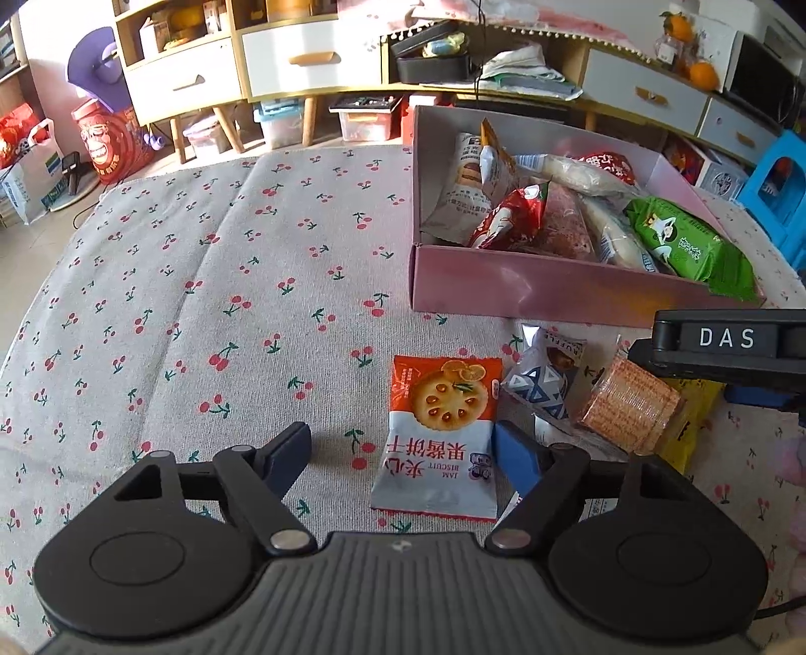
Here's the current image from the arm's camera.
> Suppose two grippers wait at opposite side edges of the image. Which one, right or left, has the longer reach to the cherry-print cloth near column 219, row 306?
Right
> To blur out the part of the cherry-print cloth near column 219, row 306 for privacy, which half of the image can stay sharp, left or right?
Right
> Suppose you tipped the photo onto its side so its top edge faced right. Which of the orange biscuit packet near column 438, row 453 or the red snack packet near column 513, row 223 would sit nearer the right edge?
The red snack packet
